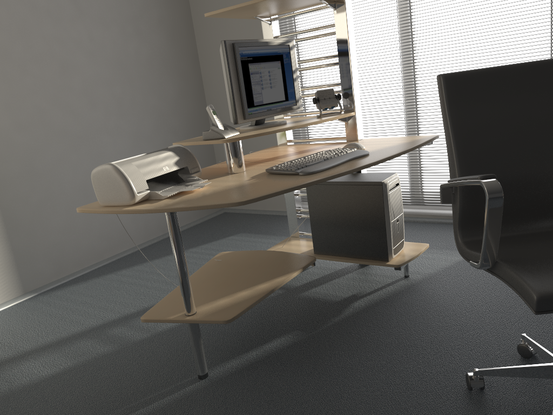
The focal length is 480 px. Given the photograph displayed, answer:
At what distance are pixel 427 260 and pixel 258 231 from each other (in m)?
1.43

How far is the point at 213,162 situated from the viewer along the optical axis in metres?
4.40

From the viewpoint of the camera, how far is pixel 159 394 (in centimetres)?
185

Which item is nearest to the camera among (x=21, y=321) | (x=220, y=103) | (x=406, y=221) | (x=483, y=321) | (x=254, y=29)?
(x=483, y=321)

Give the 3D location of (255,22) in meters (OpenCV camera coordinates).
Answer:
(-0.17, -1.46, 3.78)

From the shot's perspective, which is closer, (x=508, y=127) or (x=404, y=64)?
(x=508, y=127)

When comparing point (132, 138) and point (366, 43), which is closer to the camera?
point (366, 43)

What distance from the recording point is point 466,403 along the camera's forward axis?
1.57m

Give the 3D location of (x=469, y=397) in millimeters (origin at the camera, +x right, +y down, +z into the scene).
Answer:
(641, 632, 1594)

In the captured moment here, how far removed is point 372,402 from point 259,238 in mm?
2048

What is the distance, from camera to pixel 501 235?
1.59 meters

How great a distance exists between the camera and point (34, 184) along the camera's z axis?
307cm

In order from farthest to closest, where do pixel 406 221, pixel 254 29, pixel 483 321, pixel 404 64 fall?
pixel 254 29
pixel 406 221
pixel 404 64
pixel 483 321

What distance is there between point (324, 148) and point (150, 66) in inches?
77.4

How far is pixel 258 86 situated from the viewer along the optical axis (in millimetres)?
2309

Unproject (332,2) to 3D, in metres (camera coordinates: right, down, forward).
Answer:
(0.29, -1.05, 2.45)

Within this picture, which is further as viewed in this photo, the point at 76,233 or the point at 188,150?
the point at 76,233

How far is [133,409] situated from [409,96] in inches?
102

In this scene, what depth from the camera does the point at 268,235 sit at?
363 centimetres

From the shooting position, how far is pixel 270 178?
6.26 feet

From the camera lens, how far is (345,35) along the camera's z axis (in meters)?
2.49

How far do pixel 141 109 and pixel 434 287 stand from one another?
255 cm

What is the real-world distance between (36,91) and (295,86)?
172cm
